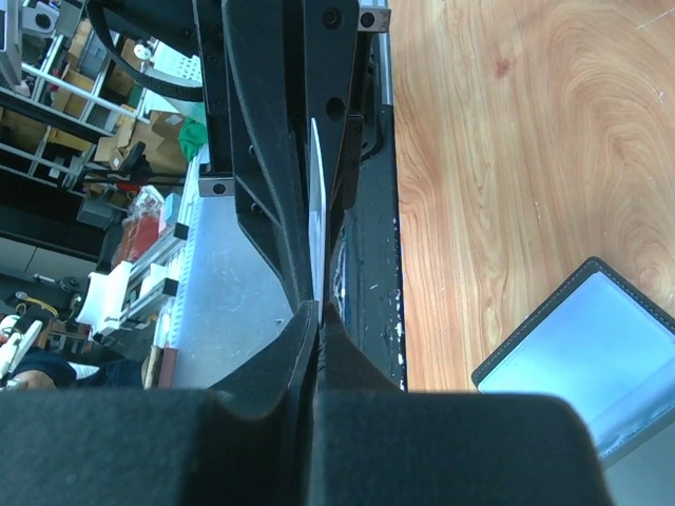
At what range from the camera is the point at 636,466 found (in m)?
0.194

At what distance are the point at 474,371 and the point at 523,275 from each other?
0.067 metres

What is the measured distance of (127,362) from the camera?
1.025m

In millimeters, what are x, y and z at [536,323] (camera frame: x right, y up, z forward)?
(115, -40, 261)

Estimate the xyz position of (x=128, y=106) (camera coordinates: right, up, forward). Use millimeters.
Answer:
(-1928, 1347, 4154)

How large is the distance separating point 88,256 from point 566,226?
4.615 meters

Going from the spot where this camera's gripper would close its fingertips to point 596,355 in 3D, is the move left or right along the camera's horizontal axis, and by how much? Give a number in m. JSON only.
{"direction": "right", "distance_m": 0.135}

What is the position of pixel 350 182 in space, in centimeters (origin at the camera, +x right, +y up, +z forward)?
(0.6, 3.3, 21.0)

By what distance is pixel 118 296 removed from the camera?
3.165ft

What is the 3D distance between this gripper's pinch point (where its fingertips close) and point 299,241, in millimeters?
29

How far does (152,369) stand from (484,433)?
2.208 feet

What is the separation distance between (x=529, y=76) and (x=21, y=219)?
4.806 m

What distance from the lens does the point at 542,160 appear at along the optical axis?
0.295m

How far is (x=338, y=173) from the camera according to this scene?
17.6cm

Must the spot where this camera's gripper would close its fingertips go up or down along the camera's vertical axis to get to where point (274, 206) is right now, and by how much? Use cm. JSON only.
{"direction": "up", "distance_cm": 3.8}

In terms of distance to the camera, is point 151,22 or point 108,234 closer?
point 151,22

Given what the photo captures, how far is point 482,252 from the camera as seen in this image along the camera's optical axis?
311 millimetres

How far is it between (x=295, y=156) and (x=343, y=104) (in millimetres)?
28

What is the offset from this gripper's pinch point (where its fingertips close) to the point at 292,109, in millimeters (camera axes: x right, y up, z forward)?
(-12, 74, 25)

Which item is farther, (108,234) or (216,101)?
(108,234)

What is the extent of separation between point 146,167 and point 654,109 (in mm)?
3559

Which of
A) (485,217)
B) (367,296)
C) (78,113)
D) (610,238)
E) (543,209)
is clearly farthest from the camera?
(78,113)

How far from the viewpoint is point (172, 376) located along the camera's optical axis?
0.667m

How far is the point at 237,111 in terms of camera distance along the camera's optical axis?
0.188m

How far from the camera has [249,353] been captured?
0.513 meters

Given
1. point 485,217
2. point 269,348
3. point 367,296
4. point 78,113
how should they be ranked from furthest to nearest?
point 78,113 → point 367,296 → point 485,217 → point 269,348

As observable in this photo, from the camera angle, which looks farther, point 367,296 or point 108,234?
point 108,234
